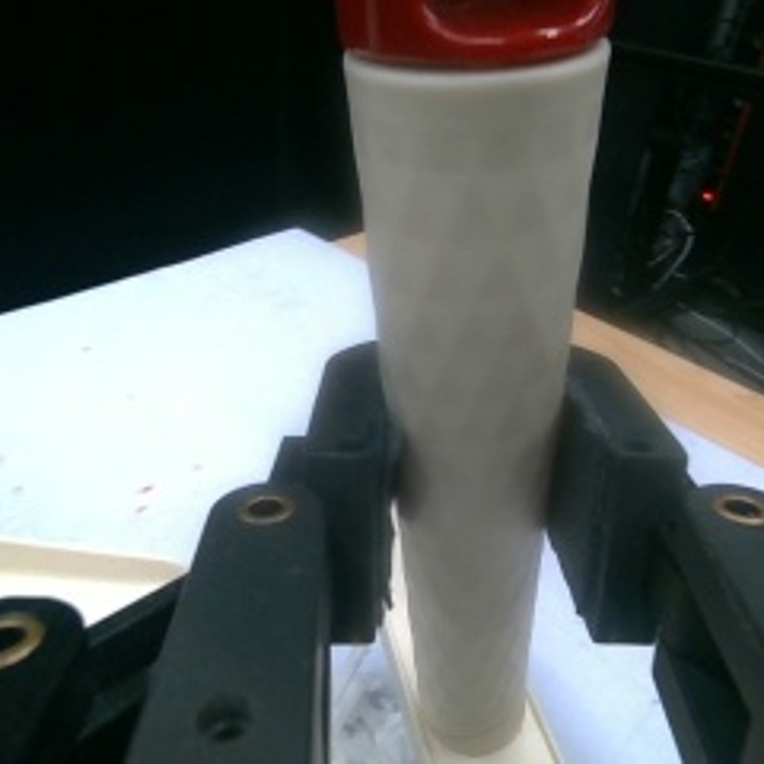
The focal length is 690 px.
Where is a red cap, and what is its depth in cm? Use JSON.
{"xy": [421, 33], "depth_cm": 5.9}
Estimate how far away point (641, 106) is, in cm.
132.5
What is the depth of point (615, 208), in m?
1.419
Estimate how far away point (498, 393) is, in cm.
7.9
